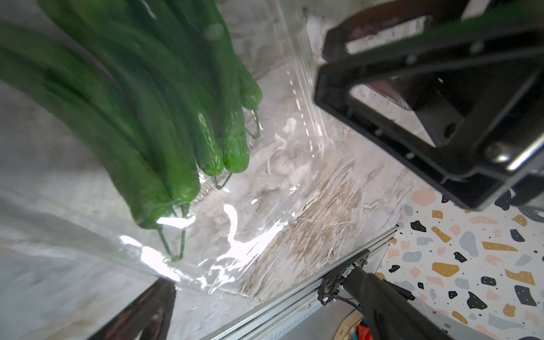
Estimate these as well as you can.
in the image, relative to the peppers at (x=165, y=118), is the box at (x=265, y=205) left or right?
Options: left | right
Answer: right
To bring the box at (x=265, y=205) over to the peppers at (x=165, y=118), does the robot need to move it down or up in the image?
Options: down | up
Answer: up
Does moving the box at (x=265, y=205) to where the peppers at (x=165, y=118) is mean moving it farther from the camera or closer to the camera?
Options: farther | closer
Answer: closer
